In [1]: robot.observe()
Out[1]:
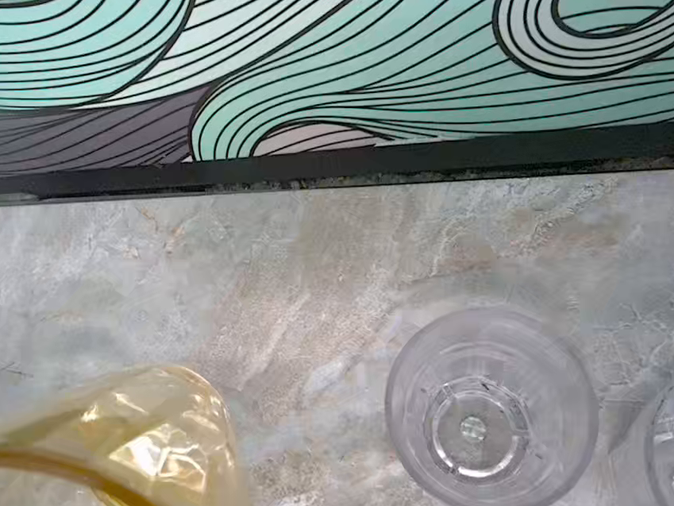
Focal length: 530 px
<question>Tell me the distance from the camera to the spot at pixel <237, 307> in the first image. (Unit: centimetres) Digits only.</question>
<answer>37.2</answer>
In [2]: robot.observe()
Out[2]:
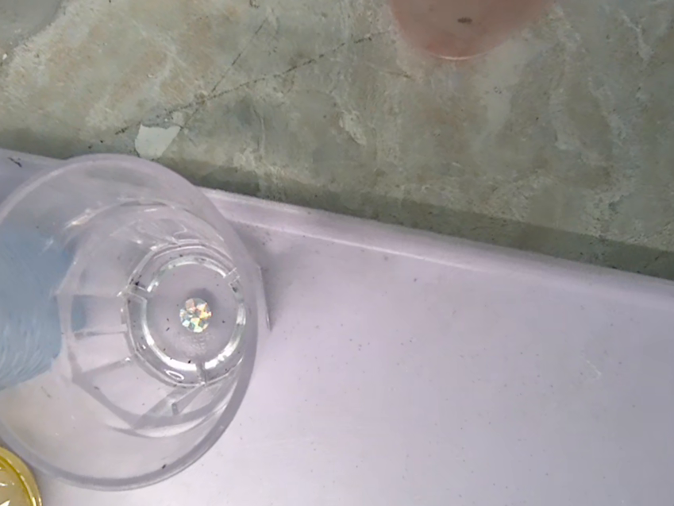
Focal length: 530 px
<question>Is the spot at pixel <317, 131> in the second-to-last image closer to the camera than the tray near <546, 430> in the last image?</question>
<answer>no</answer>
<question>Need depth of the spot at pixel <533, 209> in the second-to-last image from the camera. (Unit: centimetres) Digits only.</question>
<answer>36.4</answer>
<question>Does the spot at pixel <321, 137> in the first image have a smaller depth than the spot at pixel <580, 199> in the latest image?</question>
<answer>no</answer>
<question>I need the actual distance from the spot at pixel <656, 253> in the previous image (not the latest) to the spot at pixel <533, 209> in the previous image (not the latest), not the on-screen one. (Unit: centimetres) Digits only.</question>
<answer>6.9</answer>
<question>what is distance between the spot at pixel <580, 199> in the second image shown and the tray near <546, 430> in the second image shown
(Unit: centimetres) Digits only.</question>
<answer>8.4</answer>
